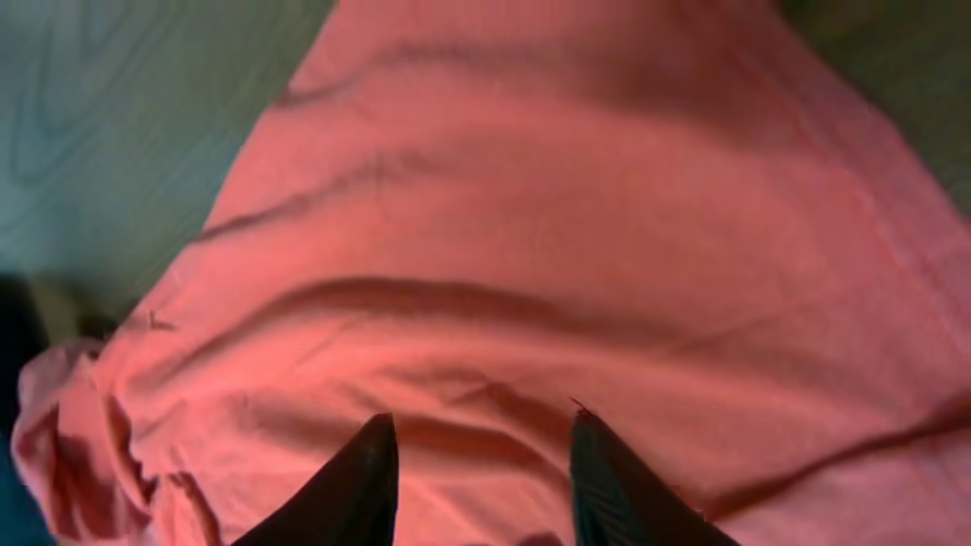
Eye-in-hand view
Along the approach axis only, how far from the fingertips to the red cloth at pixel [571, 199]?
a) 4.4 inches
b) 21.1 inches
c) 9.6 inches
a) 4.4 inches
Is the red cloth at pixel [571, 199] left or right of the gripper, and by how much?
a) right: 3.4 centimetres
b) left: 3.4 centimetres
a) right: 3.4 centimetres
